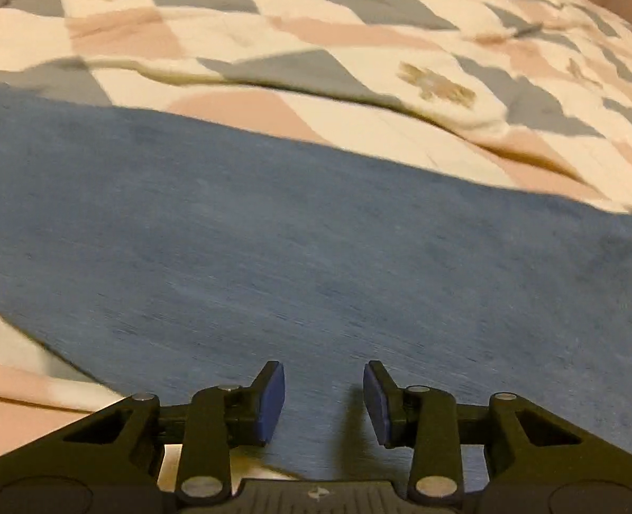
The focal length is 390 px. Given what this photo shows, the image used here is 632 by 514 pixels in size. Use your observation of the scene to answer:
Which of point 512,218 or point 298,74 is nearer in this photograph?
point 512,218

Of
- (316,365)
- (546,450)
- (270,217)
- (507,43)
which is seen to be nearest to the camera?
(546,450)

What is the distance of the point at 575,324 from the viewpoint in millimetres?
213

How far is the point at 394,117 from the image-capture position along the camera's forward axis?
12.84 inches

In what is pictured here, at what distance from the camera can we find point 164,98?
0.994ft

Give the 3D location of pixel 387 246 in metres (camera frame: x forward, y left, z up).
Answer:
(0.226, -0.041, 0.006)

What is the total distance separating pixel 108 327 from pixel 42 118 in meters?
0.219

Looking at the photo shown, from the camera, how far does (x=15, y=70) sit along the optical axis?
30.7cm

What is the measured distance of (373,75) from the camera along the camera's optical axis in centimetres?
35.6

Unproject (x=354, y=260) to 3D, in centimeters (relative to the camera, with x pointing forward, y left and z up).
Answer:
(21.9, -2.1, -0.2)

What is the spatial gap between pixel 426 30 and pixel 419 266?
375mm

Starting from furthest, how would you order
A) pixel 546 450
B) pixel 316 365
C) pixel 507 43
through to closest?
pixel 507 43, pixel 316 365, pixel 546 450

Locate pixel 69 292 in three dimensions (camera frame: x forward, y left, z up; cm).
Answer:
(19.4, 14.1, -1.8)

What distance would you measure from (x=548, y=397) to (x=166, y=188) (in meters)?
0.264

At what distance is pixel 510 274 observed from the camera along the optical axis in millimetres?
225

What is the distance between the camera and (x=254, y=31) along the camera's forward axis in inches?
15.77

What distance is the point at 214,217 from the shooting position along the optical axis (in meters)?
0.227

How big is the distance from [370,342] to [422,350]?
28mm

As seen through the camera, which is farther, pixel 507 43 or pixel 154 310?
pixel 507 43

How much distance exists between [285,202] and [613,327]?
9.37 inches

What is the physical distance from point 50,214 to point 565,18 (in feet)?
3.049

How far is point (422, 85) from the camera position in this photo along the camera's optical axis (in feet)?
1.163

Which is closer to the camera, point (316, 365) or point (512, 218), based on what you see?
point (316, 365)
